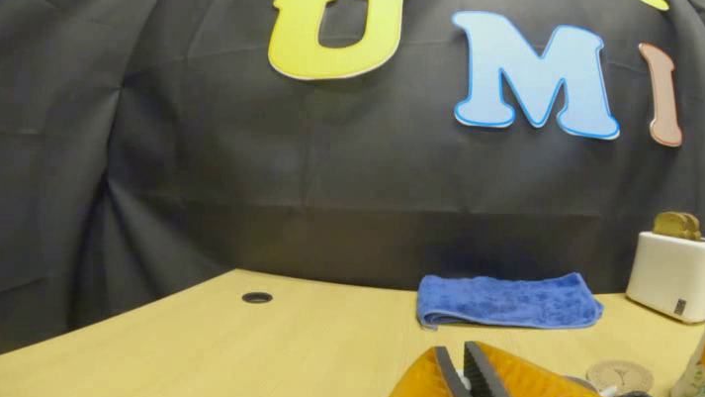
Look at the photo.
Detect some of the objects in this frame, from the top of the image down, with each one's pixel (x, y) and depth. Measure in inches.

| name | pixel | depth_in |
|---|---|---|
| blue letter M | [498, 52] | 23.6 |
| blue towel | [567, 301] | 19.2 |

